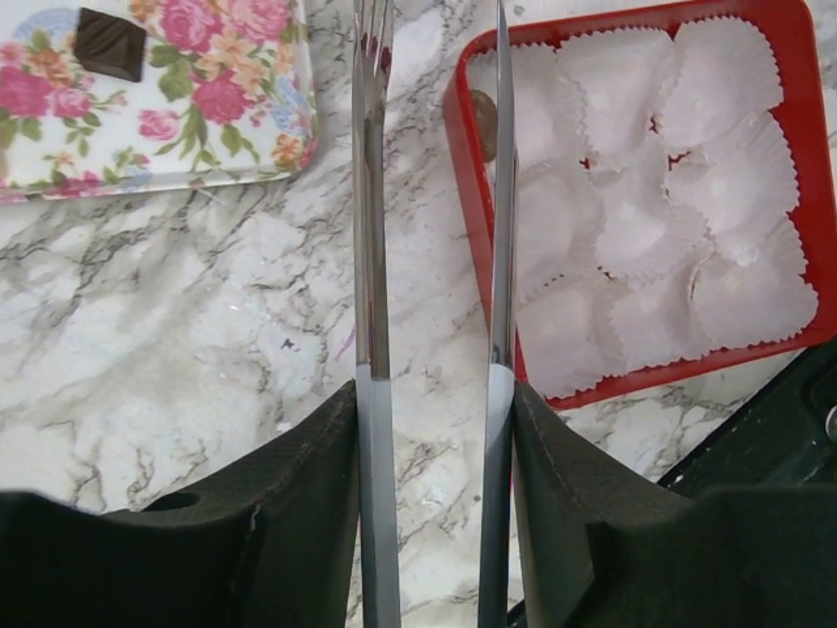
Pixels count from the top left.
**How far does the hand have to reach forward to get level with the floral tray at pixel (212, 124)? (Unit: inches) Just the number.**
7.2

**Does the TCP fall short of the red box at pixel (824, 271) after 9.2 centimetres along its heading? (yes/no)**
yes

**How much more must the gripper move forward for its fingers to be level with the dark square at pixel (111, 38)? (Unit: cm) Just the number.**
19.6

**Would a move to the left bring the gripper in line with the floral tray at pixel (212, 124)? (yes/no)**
yes

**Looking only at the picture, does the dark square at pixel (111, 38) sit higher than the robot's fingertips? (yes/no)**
yes

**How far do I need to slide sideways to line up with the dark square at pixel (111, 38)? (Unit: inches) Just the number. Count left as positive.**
6.3

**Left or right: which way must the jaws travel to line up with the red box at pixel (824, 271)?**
right

